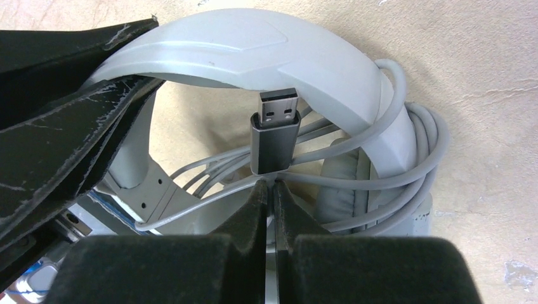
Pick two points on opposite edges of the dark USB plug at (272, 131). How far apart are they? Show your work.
Real span ≈ 1.6 cm
Opposite edges: (251, 131), (297, 131)
Span in pixels = 297 − 251 = 46 px
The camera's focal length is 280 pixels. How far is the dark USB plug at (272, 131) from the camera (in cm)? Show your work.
Distance from the camera = focal length × real span / span in pixels = 280 × 1.6 / 46 = 9.7 cm
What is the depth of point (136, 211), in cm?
17.6
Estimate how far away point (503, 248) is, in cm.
19.9
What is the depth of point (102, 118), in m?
0.09
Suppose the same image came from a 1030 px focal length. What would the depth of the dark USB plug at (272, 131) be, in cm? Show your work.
Distance from the camera = focal length × real span / span in pixels = 1030 × 1.6 / 46 = 35.8 cm
